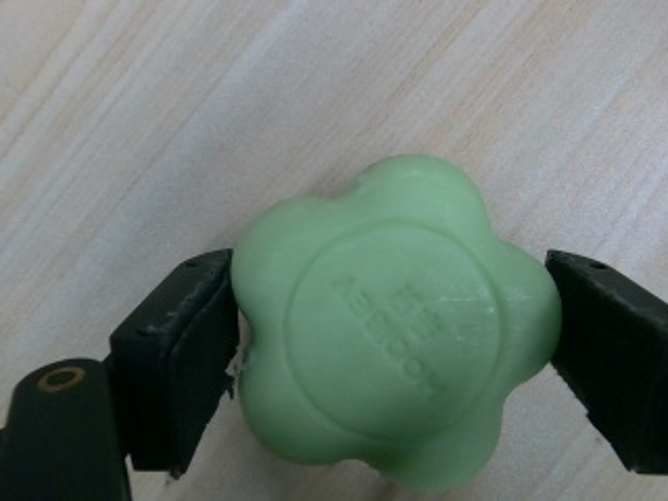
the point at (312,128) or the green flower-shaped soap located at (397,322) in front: The green flower-shaped soap located at (397,322)
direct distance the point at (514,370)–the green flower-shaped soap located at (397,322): 0.021 metres
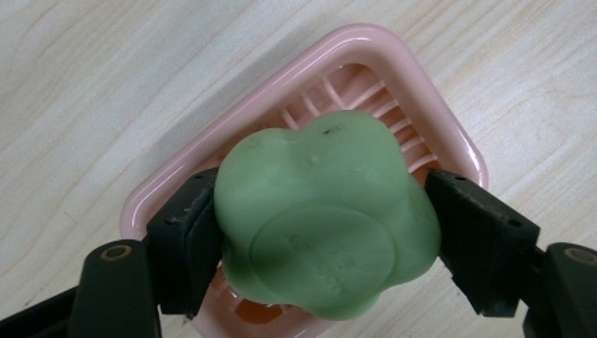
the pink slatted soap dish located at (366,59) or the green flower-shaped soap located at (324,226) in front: The green flower-shaped soap
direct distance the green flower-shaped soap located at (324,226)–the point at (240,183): 0.022 metres
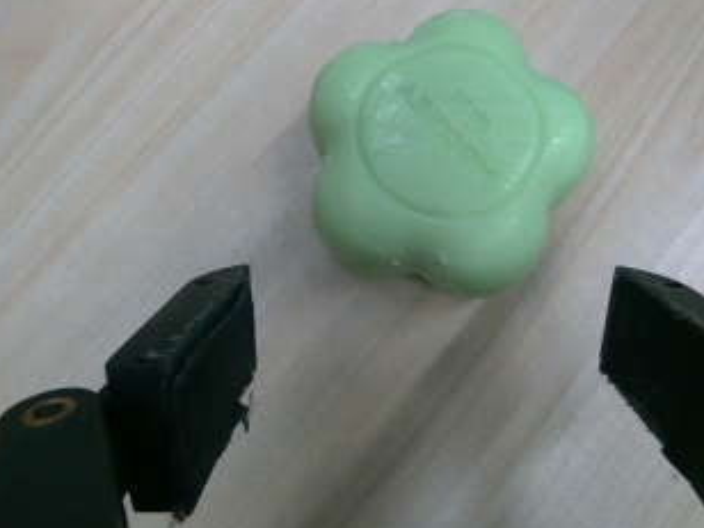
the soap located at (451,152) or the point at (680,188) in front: The soap located at (451,152)
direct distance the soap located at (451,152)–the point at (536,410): 0.071 metres
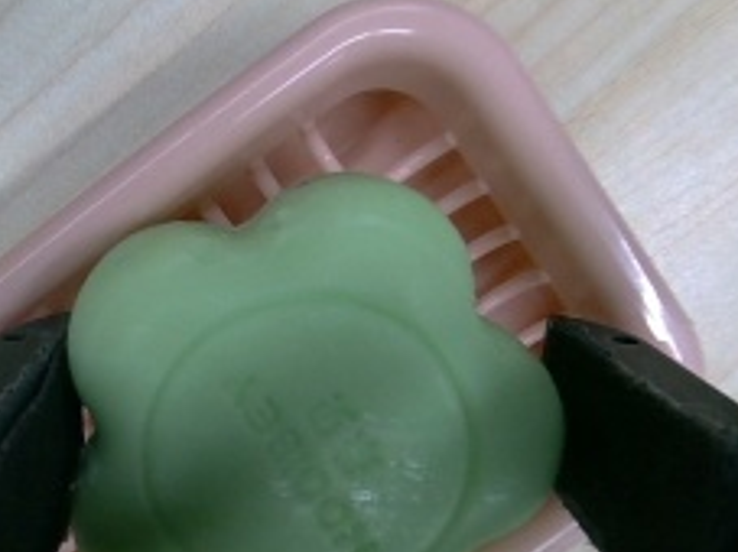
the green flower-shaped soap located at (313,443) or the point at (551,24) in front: The green flower-shaped soap located at (313,443)
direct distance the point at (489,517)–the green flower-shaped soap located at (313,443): 0.021 metres
